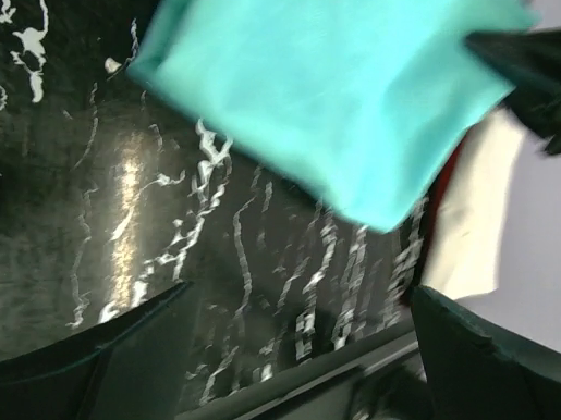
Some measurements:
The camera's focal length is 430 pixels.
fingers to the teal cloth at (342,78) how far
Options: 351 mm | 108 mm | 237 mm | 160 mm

160 mm

